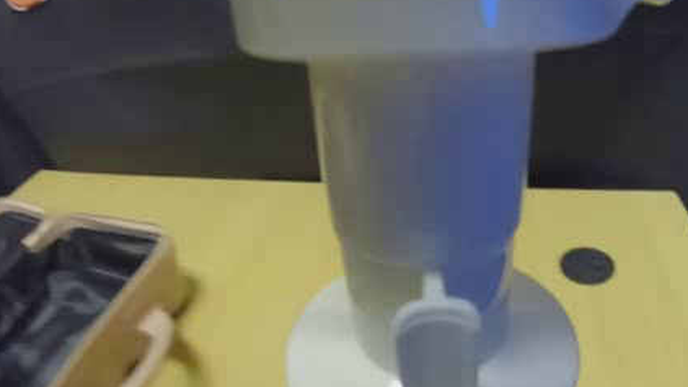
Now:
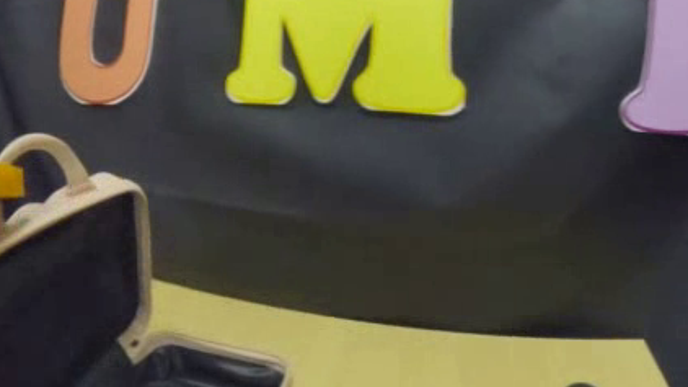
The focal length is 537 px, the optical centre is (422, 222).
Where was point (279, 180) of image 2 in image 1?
[194, 13]
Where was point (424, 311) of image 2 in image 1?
hidden
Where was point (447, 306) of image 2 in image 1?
hidden
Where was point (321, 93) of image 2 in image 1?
out of view
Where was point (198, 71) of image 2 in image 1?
out of view
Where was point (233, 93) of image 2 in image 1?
out of view
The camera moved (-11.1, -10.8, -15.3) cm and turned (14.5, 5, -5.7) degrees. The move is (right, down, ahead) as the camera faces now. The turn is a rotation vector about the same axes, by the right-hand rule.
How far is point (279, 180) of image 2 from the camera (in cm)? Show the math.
In image 1: (194, 13)
Lens distortion: too large to triangulate
Depth by eye ~ 79.8 cm
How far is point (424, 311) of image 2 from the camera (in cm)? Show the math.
In image 1: hidden, so can't triangulate
Depth by eye ~ 85.3 cm
